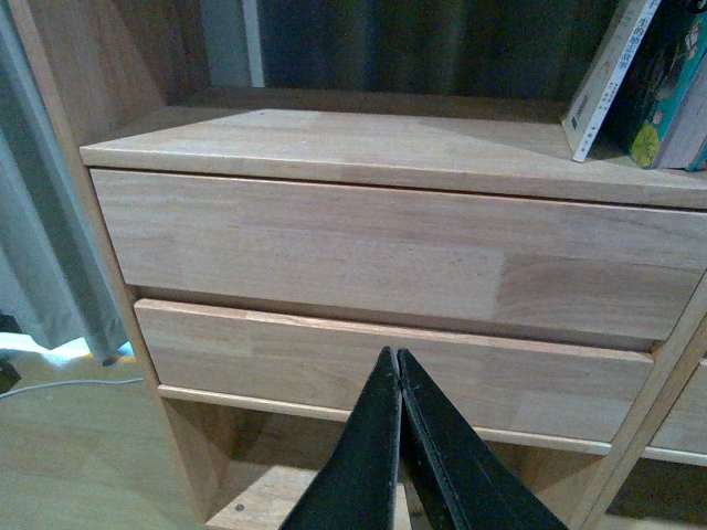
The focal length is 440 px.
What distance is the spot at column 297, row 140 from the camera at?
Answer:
41.8 centimeters
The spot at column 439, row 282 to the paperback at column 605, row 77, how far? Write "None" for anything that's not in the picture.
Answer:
21.7 centimeters
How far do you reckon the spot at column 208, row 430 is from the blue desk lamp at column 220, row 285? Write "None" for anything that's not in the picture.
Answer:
None
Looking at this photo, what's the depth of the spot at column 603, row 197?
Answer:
34.7 centimeters
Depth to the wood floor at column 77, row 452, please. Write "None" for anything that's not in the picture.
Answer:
95.5 centimeters
